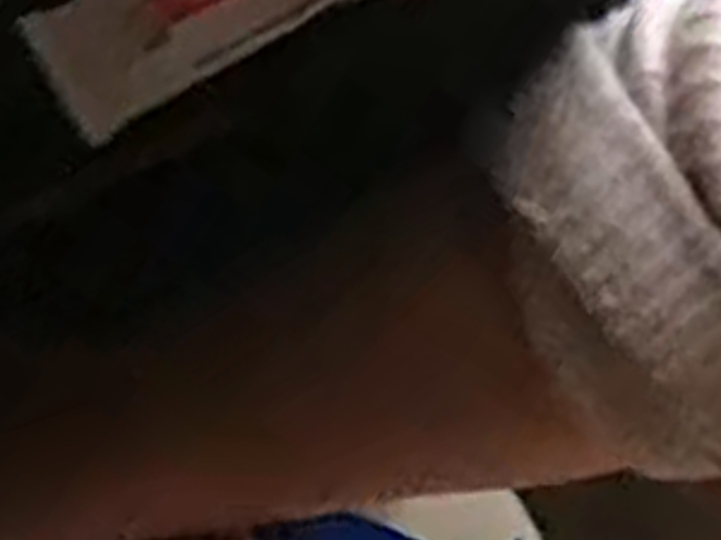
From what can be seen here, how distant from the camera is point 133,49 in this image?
11.03 inches

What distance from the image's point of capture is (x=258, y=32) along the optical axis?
0.28 meters

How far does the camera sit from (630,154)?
27.8 centimetres

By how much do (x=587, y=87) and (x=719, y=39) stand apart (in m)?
0.02

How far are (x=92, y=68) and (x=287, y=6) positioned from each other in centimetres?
3.5

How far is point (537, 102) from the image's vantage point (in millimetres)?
292

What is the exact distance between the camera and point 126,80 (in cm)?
27.9

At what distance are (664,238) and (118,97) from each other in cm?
9.5

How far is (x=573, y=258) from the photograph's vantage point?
0.28 metres

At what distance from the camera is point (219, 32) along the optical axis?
28.0cm

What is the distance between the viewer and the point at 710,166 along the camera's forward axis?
27.3cm

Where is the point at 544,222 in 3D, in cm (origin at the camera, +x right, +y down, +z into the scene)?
(3.2, -0.8, 28.3)

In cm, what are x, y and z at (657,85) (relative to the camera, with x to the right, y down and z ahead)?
(5.1, -3.2, 28.1)

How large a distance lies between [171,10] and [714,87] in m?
0.09

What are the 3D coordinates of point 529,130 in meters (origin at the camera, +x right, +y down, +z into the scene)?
(0.030, -0.025, 0.291)

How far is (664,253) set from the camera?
276 mm
